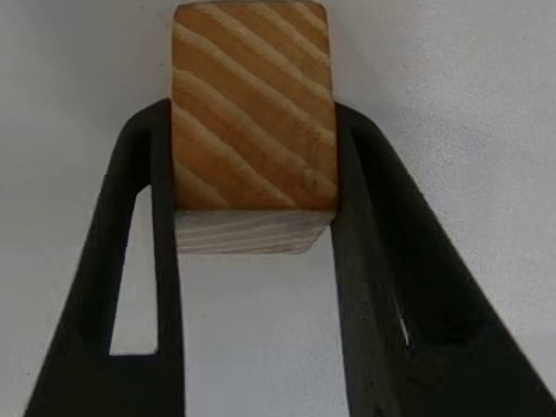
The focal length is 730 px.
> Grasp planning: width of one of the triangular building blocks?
About 2.3 cm.
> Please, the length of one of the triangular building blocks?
4.1 cm end to end.
